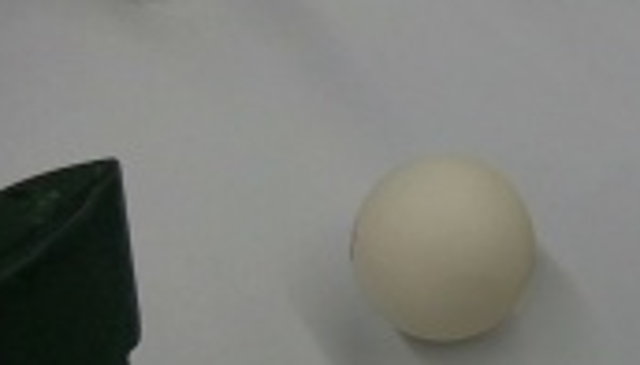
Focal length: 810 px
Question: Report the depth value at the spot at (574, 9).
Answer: 250 mm

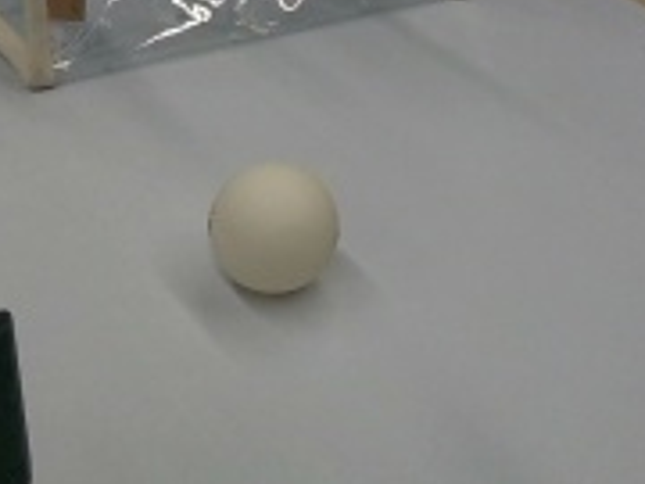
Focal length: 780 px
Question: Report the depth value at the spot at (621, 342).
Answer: 250 mm

